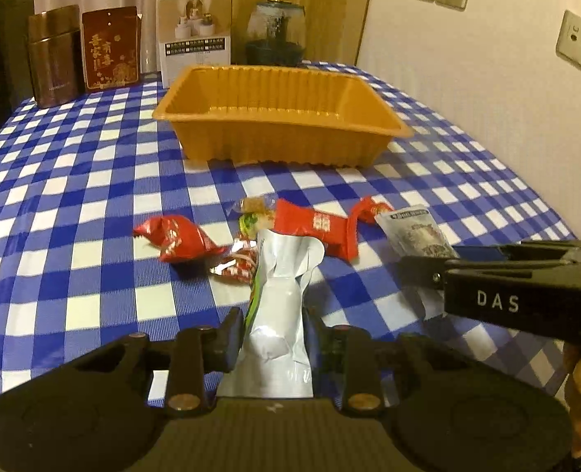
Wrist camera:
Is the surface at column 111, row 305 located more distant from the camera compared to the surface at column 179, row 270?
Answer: no
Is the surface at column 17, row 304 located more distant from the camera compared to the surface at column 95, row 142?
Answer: no
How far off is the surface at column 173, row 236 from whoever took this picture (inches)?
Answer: roughly 7.8 in
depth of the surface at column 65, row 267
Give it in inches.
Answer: roughly 7.8 in
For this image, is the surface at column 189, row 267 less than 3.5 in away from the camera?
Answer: no
